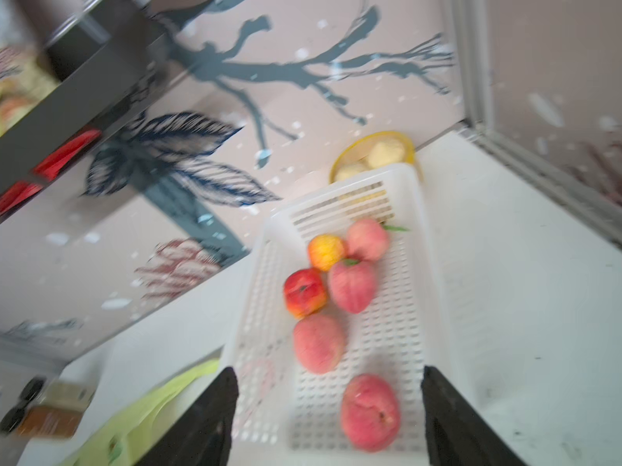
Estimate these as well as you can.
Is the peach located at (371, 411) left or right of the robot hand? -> right
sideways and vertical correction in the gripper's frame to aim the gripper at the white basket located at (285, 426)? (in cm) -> 5.5 cm left, 27.0 cm down
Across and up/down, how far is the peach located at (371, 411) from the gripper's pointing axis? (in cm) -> 4.2 cm right, 17.4 cm down
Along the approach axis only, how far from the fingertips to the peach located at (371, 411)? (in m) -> approximately 0.093 m
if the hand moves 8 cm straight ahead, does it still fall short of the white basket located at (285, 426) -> yes
